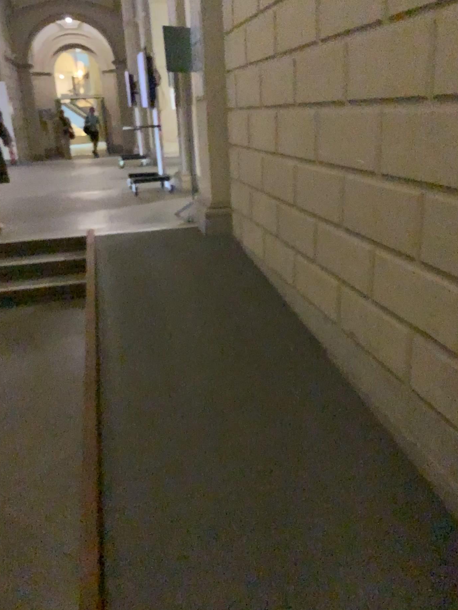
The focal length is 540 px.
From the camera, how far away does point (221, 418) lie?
2.46 meters

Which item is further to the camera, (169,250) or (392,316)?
(169,250)

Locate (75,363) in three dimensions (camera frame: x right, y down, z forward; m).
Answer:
(-0.96, 0.37, 3.34)

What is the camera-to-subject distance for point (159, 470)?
2.16 m

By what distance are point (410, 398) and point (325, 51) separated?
5.41ft

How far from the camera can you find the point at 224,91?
465 centimetres

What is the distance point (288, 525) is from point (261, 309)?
1768mm

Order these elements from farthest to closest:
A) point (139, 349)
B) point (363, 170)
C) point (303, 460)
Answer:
1. point (139, 349)
2. point (363, 170)
3. point (303, 460)

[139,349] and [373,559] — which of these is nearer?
[373,559]

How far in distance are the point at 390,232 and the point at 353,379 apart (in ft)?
2.76

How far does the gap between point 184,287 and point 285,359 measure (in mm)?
1195

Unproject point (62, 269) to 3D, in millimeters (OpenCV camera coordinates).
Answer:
(-1525, -323, 4904)

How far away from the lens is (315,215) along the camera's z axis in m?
2.92

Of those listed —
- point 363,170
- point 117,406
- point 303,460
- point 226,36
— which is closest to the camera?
point 303,460

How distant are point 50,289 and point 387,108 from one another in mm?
3457

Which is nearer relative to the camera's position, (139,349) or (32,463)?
(32,463)

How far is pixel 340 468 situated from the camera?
2.14 m

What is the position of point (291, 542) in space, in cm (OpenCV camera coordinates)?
(21, 81, 183)

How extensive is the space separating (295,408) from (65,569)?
1.18 m

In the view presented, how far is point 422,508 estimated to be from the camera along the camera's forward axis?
76.7 inches

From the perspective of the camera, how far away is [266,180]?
3731mm

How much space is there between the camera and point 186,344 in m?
3.10

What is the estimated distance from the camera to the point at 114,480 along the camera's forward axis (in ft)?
6.92
